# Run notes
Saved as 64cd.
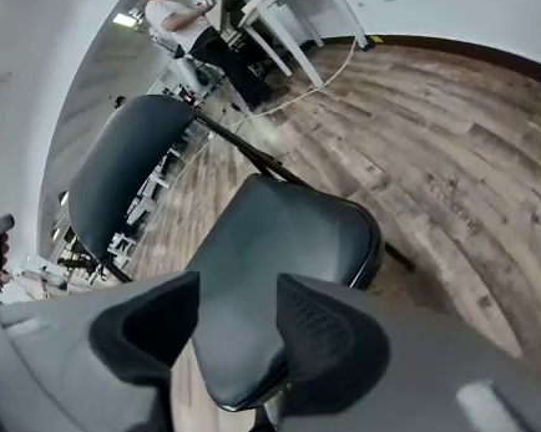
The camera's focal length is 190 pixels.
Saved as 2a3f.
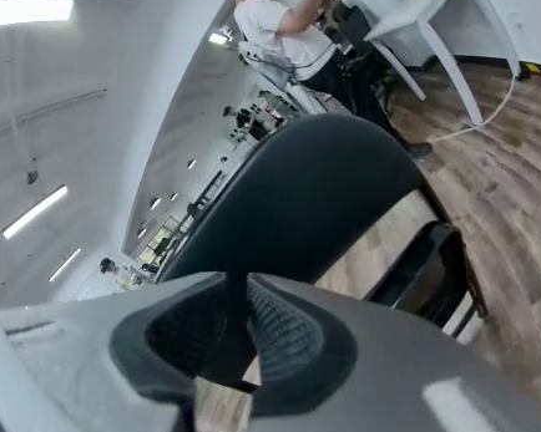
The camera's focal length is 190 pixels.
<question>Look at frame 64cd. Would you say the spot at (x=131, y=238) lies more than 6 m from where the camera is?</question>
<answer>Nope.</answer>
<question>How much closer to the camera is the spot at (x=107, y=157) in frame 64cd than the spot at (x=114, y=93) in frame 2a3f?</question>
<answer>1.69 m.</answer>
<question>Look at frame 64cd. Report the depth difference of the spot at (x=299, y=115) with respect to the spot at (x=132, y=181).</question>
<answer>0.89 m.</answer>
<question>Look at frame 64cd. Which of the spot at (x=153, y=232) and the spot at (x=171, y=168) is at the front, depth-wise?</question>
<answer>The spot at (x=153, y=232).</answer>
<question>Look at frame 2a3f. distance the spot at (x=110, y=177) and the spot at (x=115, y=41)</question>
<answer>2.95 m.</answer>
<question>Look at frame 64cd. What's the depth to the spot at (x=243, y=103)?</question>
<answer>2.34 m.</answer>
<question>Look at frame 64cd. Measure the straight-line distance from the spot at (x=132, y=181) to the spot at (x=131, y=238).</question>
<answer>3.34 m.</answer>
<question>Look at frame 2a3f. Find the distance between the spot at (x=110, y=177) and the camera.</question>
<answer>3.31 m.</answer>
